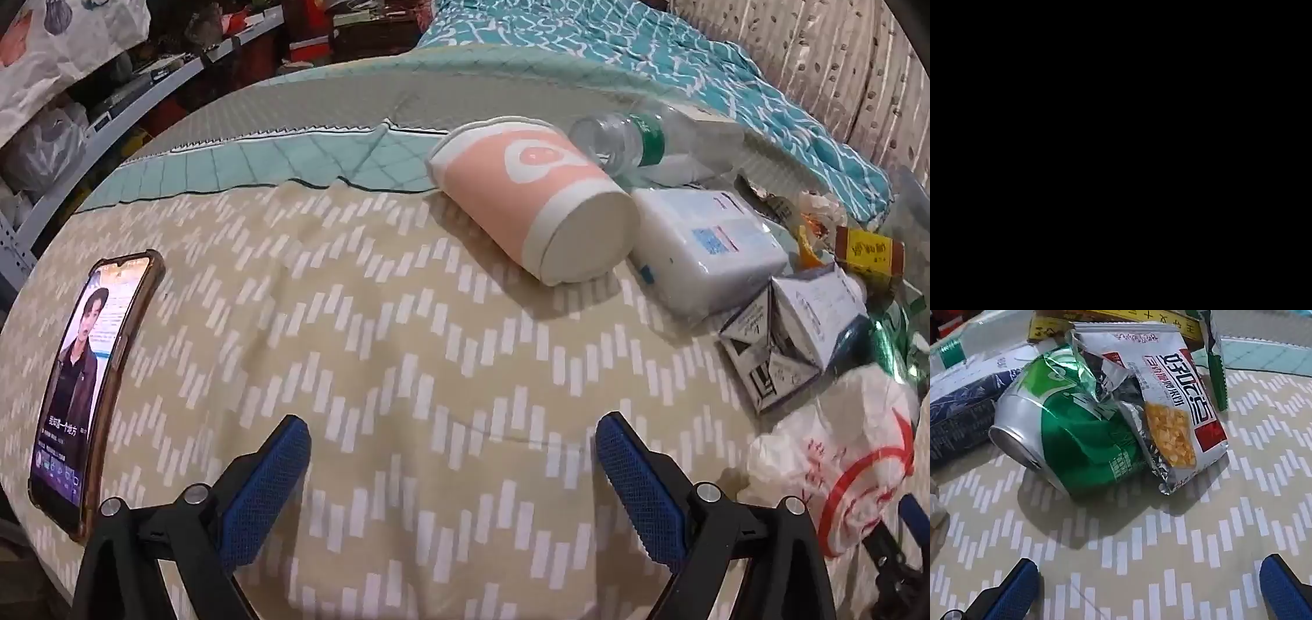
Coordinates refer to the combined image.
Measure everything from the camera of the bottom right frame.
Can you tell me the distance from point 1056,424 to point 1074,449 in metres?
0.010

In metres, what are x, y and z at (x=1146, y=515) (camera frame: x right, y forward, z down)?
(0.011, 0.113, 0.021)

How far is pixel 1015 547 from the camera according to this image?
0.109 meters

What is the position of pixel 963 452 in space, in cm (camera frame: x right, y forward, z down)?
(-10.6, 15.8, -1.1)

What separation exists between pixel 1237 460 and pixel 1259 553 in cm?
5.1

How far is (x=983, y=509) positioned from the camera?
124 millimetres

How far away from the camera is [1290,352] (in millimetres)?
222

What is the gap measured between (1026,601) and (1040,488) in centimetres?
5.9

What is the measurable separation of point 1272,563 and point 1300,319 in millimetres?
438

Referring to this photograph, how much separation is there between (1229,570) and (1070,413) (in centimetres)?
8.2

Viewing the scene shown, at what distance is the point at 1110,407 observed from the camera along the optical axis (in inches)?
3.78

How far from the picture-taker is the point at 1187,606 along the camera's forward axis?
0.085m

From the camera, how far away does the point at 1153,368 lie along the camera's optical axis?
0.107 metres

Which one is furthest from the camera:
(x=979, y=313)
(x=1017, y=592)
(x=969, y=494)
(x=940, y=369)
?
(x=979, y=313)

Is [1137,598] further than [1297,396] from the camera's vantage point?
No

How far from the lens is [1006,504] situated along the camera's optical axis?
0.125m

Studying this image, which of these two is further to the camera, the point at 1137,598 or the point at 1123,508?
the point at 1123,508

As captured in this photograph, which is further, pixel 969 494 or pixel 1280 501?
pixel 969 494

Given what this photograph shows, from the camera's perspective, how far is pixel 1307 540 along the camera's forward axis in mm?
93

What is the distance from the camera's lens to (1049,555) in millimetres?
105

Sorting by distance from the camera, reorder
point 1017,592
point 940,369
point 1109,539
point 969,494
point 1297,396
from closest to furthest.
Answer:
point 1017,592 < point 1109,539 < point 969,494 < point 1297,396 < point 940,369

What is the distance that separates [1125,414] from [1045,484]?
5.9cm

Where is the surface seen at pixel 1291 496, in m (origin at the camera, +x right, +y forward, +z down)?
(0.081, 0.109, 0.014)
